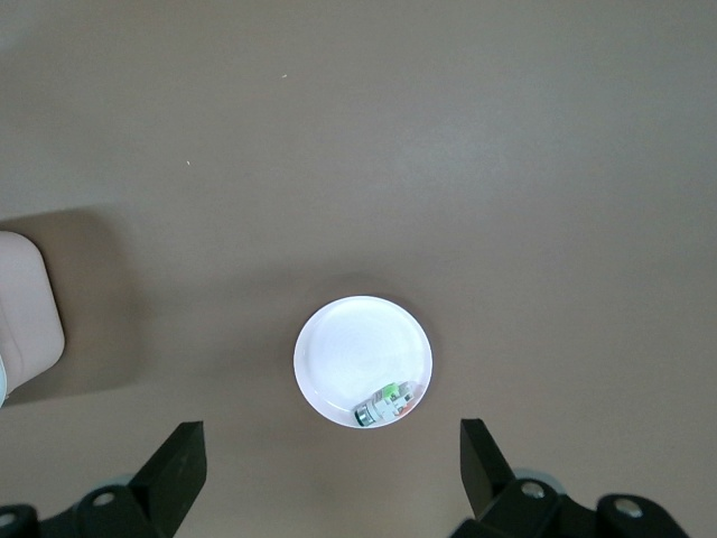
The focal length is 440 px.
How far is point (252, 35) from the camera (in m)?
0.536
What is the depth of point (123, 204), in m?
0.576
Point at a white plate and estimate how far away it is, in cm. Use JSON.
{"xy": [337, 348], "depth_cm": 58.9}
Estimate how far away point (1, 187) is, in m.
0.579
